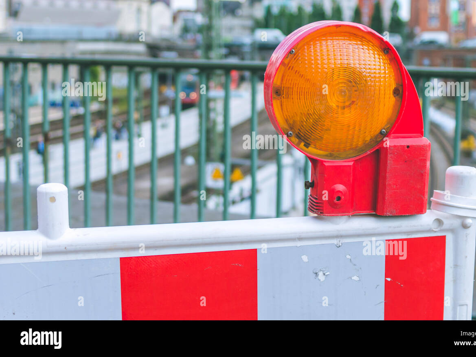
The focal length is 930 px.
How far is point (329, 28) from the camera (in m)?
1.269
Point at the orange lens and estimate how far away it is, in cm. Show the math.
Location: (338, 92)
Endpoints: (303, 150), (371, 35)
Size in the image = sqrt((371 - 303)**2 + (150 - 35)**2) = 134 px
Real size ~ 18.4 cm
Depth = focal length * real size / size in the image = 930 * 18.4 / 134 = 127.7 cm
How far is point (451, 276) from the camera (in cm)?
134.9
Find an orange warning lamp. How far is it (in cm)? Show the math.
Location: (349, 120)
Endpoints: (303, 27), (397, 213)
Size in the image = sqrt((397 - 303)**2 + (213 - 27)**2) = 208 px
Real size ~ 29.0 cm
Depth = focal length * real size / size in the image = 930 * 29.0 / 208 = 129.7 cm
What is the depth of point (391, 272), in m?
1.329
